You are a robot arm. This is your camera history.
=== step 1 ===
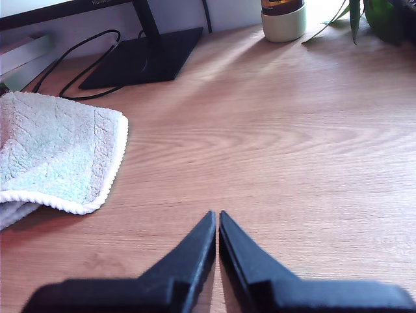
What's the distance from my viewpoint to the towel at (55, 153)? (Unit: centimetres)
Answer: About 30.6 centimetres
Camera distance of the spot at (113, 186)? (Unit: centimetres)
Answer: About 28.7 centimetres
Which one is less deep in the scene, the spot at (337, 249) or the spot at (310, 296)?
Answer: The spot at (310, 296)
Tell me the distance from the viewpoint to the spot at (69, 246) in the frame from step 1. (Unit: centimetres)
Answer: About 24.6 centimetres
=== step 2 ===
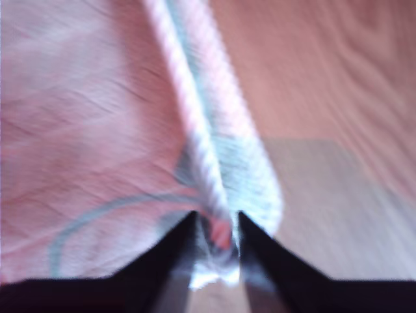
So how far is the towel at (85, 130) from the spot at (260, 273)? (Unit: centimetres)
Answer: About 10.4 centimetres
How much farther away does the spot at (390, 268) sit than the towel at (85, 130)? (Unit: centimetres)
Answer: About 3.4 centimetres
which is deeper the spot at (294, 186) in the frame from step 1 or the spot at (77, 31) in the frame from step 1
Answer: The spot at (77, 31) in the frame from step 1
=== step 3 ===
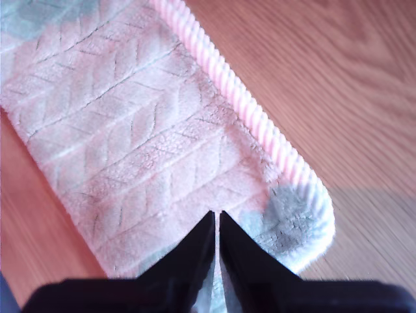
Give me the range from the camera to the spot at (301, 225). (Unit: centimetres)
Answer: About 17.1 centimetres
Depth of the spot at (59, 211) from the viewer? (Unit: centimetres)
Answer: About 19.2 centimetres
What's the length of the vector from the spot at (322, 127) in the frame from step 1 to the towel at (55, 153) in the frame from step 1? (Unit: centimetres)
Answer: About 26.5 centimetres
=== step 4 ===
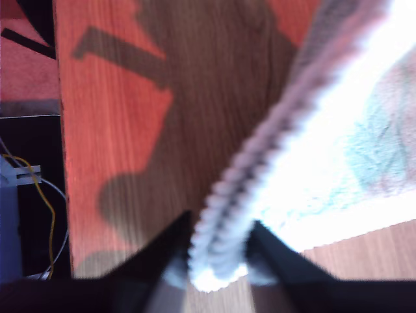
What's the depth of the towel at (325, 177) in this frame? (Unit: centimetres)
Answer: About 15.6 centimetres
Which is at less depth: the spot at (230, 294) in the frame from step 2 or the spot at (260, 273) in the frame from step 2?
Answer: The spot at (260, 273) in the frame from step 2
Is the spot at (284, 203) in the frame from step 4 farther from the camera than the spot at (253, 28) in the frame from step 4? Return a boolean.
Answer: False
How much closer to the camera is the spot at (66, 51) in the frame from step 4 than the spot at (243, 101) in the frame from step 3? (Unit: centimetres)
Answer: 4.0 centimetres
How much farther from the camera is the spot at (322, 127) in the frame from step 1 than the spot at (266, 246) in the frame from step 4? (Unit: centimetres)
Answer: 17.2 centimetres
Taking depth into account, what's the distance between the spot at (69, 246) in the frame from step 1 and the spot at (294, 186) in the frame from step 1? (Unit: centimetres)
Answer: About 19.1 centimetres
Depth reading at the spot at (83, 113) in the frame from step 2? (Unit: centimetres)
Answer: About 14.1 centimetres
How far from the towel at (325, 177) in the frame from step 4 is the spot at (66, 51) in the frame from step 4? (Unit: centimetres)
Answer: About 14.4 centimetres
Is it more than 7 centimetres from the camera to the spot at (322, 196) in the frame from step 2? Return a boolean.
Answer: True
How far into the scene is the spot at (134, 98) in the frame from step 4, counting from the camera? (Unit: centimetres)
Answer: About 14.6 centimetres
